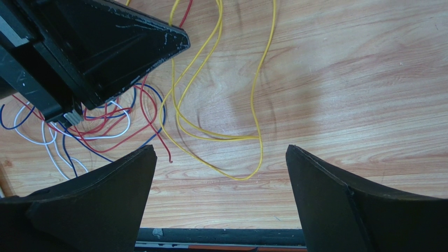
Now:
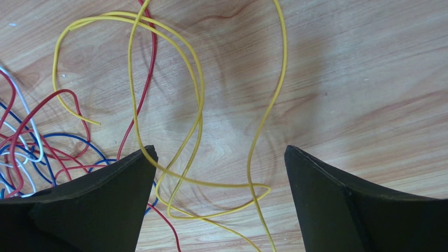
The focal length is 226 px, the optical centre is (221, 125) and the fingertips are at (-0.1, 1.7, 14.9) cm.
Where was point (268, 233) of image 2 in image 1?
[244, 174]
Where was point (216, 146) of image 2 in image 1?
[216, 82]
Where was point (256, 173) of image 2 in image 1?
[242, 109]
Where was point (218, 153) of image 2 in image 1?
[217, 88]
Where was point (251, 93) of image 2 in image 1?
[247, 42]
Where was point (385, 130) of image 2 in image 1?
[338, 82]
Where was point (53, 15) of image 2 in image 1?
out of view
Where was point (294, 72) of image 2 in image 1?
[278, 29]
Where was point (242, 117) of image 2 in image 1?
[239, 60]
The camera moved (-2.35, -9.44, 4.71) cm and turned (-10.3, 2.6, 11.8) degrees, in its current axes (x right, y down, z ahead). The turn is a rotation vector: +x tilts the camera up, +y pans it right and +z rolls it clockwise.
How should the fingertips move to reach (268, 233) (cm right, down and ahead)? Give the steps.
Same point in image 1: (244, 174)
Lens distortion: small
Without the rotation = (244, 174) rotated by (10.3, -2.6, -11.8) degrees = (239, 128)
Disparity in y = 128 − 233 = -105 px
Pixels from centre = 128 − 125 = 3 px
Depth = (focal length × move down − pixels from centre × move ahead) ÷ disparity = (226 × (-9.44) − 3 × 4.71) ÷ (-105) = (-2133.44 − 14.13) ÷ (-105) = -2147.57 ÷ (-105) = 20.5 cm
Right of the camera ≈ 4.3 cm
Down from the camera ≈ 9.9 cm
From the fingertips = (right, down, depth) − fingertips = (4.3, 9.9, 20.5) − (-0.1, 1.7, 14.9) = (4.4, 8.2, 5.6) cm
Between the fingers? no
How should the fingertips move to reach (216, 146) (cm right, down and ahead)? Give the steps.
Same point in image 1: (216, 82)
Lens distortion: small
Without the rotation = (216, 82) rotated by (10.3, -2.6, -11.8) degrees = (192, 41)
Disparity in y = 41 − 146 = -105 px
Pixels from centre = 41 − 125 = -84 px
Depth = (focal length × move down − pixels from centre × move ahead) ÷ disparity = (226 × (-9.44) − (-84) × 4.71) ÷ (-105) = (-2133.44 − (-395.64)) ÷ (-105) = -1737.8 ÷ (-105) = 16.6 cm
Right of the camera = (x − centre x) × depth ÷ focal length = (216 − 221) × 16.6 ÷ 226 = -0.4 cm
Down from the camera = (y − centre y) × depth ÷ focal length = (146 − 125) × 16.6 ÷ 226 = 1.5 cm
From the fingertips = (right, down, depth) − fingertips = (-0.4, 1.5, 16.6) − (-0.1, 1.7, 14.9) = (-0.3, -0.2, 1.7) cm
Between the fingers? maybe
